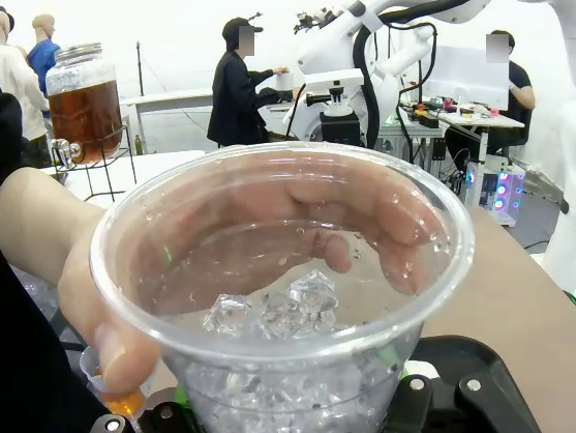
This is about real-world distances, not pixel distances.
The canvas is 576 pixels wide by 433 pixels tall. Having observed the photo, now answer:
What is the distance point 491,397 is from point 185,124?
3.812 metres

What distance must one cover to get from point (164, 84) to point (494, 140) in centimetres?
318.9

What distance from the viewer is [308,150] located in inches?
6.22

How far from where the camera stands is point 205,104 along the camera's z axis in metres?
3.228

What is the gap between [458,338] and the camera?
0.394 meters

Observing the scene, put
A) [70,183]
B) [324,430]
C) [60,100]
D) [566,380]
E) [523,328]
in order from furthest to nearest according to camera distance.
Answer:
[70,183], [60,100], [523,328], [566,380], [324,430]

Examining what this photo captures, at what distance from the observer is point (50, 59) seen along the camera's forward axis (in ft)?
5.865

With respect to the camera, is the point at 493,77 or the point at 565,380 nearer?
the point at 565,380

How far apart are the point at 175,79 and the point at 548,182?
401.3 cm

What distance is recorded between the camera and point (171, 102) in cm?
321.2

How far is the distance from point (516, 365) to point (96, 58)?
88.4 centimetres

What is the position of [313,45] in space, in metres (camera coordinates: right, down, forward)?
(0.040, -0.268, 0.541)

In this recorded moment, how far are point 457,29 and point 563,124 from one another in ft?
11.395

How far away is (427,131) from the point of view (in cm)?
221.2

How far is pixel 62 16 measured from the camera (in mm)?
3033

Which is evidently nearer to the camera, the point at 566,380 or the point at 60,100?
the point at 566,380

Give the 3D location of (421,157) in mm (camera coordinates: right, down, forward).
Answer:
(903, -406, 2408)

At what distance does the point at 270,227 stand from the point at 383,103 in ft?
1.565

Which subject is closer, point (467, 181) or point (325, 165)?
point (325, 165)

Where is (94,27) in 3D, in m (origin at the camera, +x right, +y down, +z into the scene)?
(-1.998, -2.013, 3.197)

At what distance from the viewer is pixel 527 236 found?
250.8cm

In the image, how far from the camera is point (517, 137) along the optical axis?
8.654 ft

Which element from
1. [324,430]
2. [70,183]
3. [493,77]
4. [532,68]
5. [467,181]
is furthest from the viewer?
[532,68]
